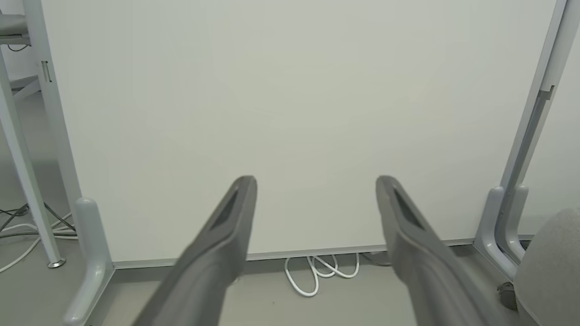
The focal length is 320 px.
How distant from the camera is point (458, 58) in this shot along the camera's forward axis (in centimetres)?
62.5

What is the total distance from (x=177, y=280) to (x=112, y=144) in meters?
0.654

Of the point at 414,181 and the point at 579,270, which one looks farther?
the point at 414,181

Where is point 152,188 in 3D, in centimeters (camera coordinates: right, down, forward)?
(-28.0, 5.2, 68.7)

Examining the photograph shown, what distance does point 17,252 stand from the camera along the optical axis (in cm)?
90.1

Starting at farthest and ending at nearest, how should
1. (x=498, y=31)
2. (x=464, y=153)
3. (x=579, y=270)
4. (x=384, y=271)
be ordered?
(x=384, y=271) → (x=464, y=153) → (x=498, y=31) → (x=579, y=270)

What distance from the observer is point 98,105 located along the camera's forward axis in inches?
24.10

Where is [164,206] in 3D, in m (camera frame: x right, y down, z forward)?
(-0.262, 0.091, 0.706)

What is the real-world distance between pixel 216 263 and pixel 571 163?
1.026 meters

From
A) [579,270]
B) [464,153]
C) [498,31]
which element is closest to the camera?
[579,270]

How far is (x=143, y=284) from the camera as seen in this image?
0.794 m

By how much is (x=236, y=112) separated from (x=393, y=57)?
0.328m

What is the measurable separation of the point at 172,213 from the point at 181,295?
68.9 cm

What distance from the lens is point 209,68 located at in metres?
0.599

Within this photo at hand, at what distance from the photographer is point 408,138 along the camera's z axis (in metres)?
0.690

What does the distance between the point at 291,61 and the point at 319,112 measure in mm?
114

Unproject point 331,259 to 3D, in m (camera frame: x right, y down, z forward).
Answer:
(0.113, 0.264, 0.867)

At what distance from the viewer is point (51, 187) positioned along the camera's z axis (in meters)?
1.237

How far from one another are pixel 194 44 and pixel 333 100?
0.896 feet

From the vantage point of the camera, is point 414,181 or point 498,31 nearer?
point 498,31

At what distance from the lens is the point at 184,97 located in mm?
617

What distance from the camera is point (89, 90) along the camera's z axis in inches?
23.64

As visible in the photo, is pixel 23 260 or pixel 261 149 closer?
pixel 261 149
